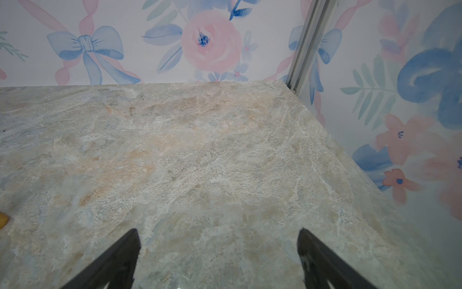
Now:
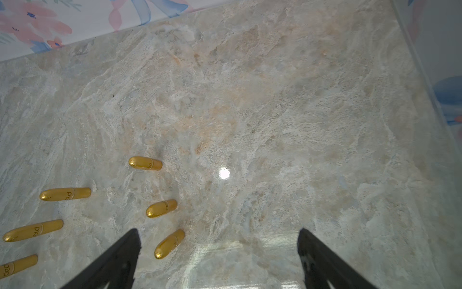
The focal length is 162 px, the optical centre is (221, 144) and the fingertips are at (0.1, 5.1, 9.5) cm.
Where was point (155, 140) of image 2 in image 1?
[24, 184]
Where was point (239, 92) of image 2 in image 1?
[167, 139]
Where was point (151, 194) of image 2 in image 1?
out of view
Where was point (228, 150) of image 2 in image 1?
[133, 201]
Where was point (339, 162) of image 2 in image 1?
[281, 220]
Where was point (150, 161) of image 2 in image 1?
out of view
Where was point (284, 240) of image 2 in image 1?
out of view
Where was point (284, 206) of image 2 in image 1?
out of view
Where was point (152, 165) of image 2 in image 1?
out of view
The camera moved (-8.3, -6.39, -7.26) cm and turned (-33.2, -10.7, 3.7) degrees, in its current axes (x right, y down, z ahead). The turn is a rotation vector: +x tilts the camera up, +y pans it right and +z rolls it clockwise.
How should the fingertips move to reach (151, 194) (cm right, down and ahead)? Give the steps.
Match in image 1: out of view, so can't triangulate
Depth by eye ≈ 29.9 cm
Right of the camera ≈ -12.7 cm
Down from the camera ≈ 8.5 cm
From the fingertips = (right, down, depth) - fingertips = (-12.7, 8.5, 29.9) - (0.1, 5.1, 9.5) = (-12.8, 3.4, 20.4) cm
Between the fingers? no
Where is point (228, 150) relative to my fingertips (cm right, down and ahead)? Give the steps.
Match in image 1: (133, 201)
Lens distortion: small
Without the rotation = (133, 201) rotated by (33.2, 10.7, -3.7) degrees = (172, 107)
Disparity in x = 172 - 228 = -56 px
Pixels from centre = 172 - 221 = -49 px
Depth = (focal length · move right - pixels from centre · move ahead) / disparity = (162 · (-8.3) - (-49) · (-7.26)) / (-56) = (-1344.6 - 355.74) / (-56) = -1700.34 / (-56) = 30.4 cm
Right of the camera ≈ 1.5 cm
Down from the camera ≈ 1.0 cm
From the fingertips = (right, down, depth) - fingertips = (1.5, 1.0, 30.4) - (0.1, 5.1, 9.5) = (1.4, -4.1, 20.9) cm
Between the fingers? no
